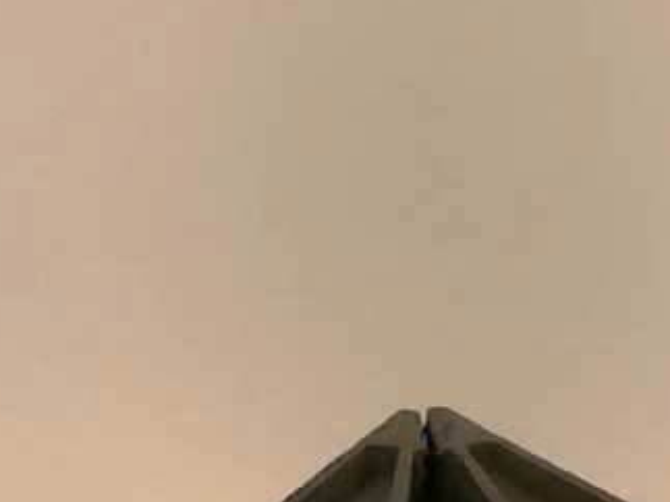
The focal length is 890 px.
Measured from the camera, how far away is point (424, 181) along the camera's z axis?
18.96 inches

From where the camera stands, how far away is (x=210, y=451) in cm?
54.0

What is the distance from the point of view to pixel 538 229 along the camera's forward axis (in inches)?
19.15

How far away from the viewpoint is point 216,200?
0.491 metres

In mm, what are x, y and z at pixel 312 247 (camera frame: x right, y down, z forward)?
(-12, -1, 496)

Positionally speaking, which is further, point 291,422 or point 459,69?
point 291,422

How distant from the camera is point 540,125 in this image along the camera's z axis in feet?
1.540

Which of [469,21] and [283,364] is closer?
[469,21]

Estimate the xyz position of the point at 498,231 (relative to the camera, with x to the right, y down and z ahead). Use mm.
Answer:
(91, -11, 487)

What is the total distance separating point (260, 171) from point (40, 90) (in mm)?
124

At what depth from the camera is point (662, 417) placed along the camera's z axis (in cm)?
51.9

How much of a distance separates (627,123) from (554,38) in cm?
6.0

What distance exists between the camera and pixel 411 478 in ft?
0.358

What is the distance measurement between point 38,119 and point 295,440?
23.6 centimetres

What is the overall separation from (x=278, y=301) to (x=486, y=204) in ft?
0.425

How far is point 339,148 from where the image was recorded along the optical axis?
0.478m

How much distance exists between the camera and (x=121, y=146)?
486 mm

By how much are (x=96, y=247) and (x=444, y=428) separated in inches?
16.04

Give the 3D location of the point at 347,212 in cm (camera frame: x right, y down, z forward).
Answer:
(0.8, -2.1, 48.9)

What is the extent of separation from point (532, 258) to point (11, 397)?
321 millimetres
